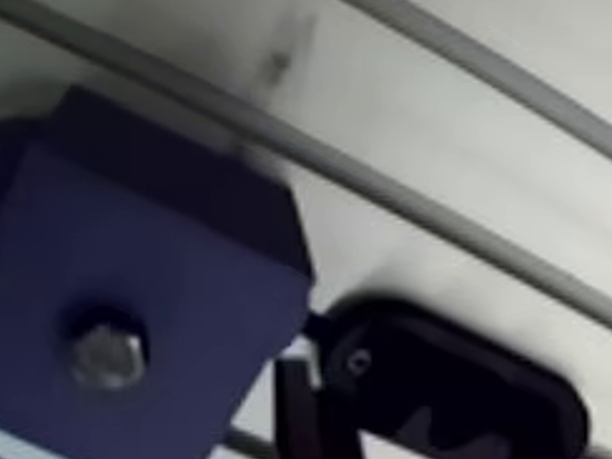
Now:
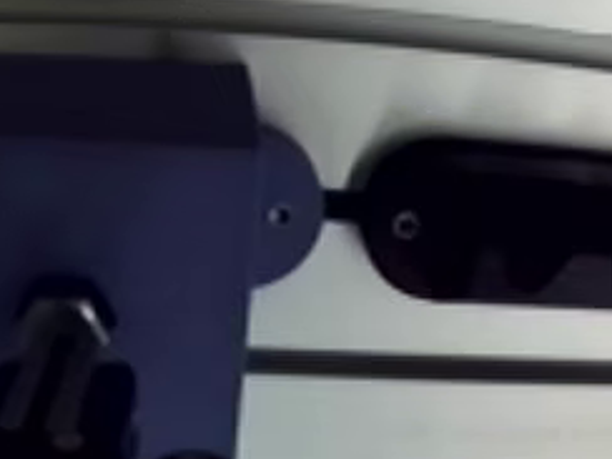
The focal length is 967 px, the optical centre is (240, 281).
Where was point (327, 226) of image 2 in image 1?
[297, 340]
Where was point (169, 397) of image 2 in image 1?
[156, 434]
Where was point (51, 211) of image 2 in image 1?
[136, 261]
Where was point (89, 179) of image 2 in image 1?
[177, 249]
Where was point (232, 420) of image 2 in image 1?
out of view
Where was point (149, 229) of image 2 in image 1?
[204, 304]
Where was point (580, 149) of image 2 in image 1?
[512, 351]
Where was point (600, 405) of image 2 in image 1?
out of view
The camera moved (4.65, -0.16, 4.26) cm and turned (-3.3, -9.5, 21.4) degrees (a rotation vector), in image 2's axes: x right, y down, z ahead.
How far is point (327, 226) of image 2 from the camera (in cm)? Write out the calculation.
Same point in image 1: (297, 340)
Lens distortion: small
Corrected for the turn = (297, 340) rotated by (3.3, 9.5, -21.4) degrees = (465, 231)
Parallax in x = 465 − 327 = 138 px
Pixels from centre = 465 − 240 = 225 px
Depth = (focal length × move right − pixels from centre × move ahead) ÷ parallax = (967 × 4.65 − 225 × 4.26) ÷ 138 = (4496.55 − 958.5) ÷ 138 = 3538.05 ÷ 138 = 25.6 cm
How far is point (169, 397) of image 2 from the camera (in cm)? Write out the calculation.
Same point in image 1: (156, 434)
Lens distortion: small
Corrected for the turn = (156, 434) rotated by (3.3, 9.5, -21.4) degrees = (364, 369)
Parallax in x = 364 − 169 = 195 px
Pixels from centre = 364 − 240 = 124 px
Depth = (focal length × move right − pixels from centre × move ahead) ÷ parallax = (967 × 4.65 − 124 × 4.26) ÷ 195 = (4496.55 − 528.24) ÷ 195 = 3968.31 ÷ 195 = 20.4 cm
